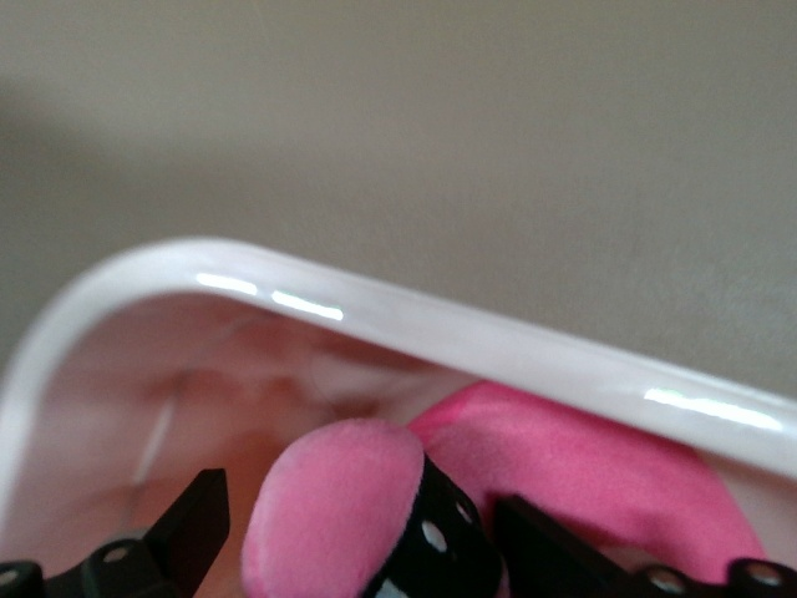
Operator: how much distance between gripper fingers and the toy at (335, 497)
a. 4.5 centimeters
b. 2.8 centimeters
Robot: a. 4.5 centimeters
